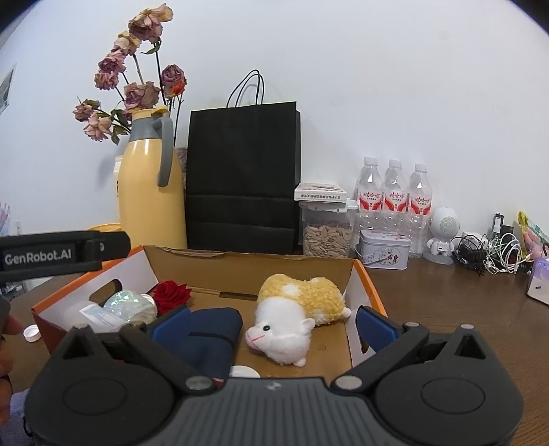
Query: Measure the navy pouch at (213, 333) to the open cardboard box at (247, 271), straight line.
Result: about 13.8 centimeters
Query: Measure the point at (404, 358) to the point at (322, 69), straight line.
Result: about 65.0 centimeters
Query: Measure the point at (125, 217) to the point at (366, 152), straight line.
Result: about 55.1 centimeters
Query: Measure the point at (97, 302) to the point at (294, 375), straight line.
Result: about 24.5 centimeters
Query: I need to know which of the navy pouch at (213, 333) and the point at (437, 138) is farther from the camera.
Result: the point at (437, 138)
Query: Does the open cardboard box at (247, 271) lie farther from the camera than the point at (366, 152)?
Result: no
